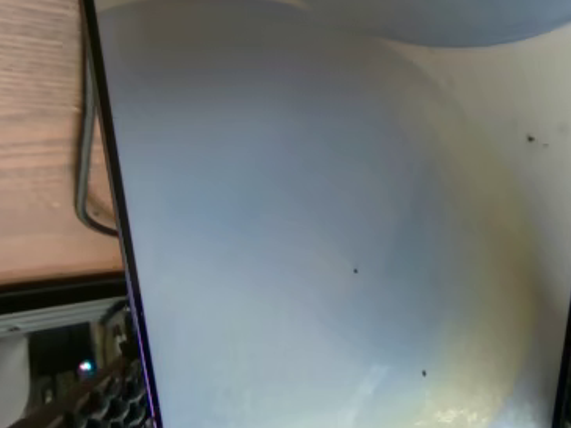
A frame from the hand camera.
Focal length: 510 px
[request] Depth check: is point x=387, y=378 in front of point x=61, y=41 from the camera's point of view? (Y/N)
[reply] Y
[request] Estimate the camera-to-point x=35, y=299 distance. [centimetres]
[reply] 35.6
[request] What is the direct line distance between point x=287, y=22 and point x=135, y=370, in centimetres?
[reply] 6.1
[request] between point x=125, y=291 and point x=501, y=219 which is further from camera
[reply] point x=125, y=291
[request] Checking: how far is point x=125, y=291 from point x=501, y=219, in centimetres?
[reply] 33.7
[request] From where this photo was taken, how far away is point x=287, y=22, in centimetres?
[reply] 7.3
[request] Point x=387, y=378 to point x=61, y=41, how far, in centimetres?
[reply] 13.0
